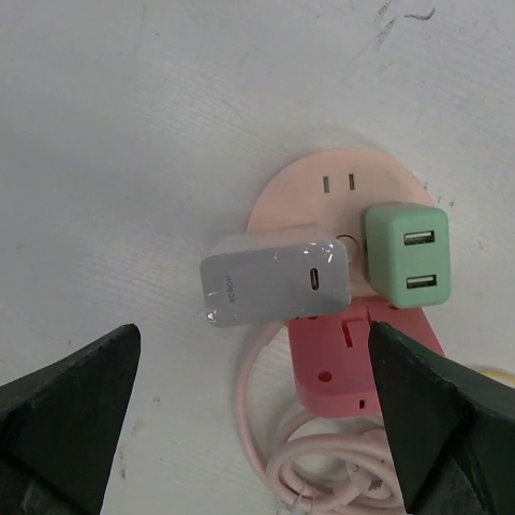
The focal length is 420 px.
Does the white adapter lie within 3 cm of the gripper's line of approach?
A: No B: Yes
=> B
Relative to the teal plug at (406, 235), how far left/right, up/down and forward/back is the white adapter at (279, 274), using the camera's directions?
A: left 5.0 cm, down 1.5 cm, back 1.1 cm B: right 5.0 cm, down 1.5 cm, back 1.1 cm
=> A
